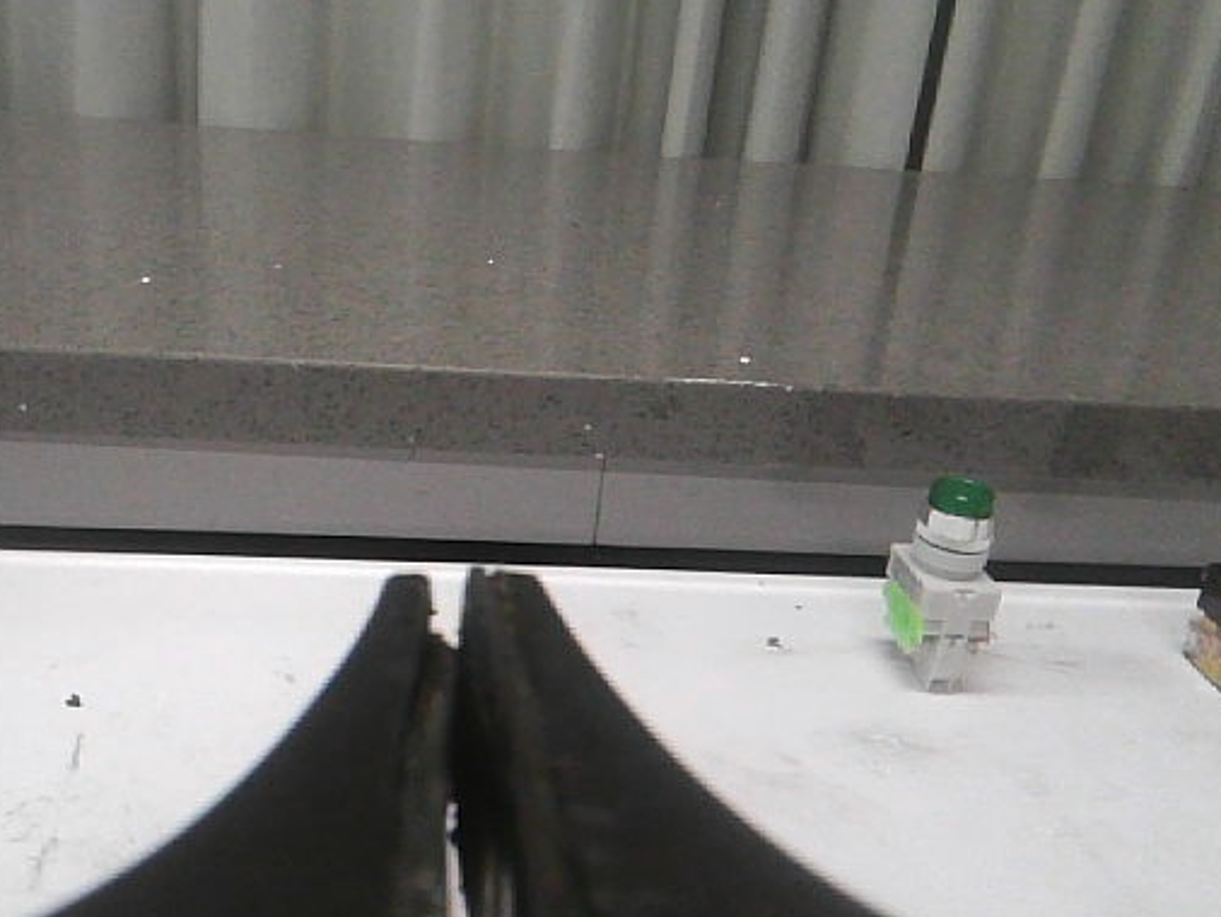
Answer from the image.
* **the green-capped push button span (inches):** 3.3
* **the green-capped push button distance from viewpoint (inches):** 18.0
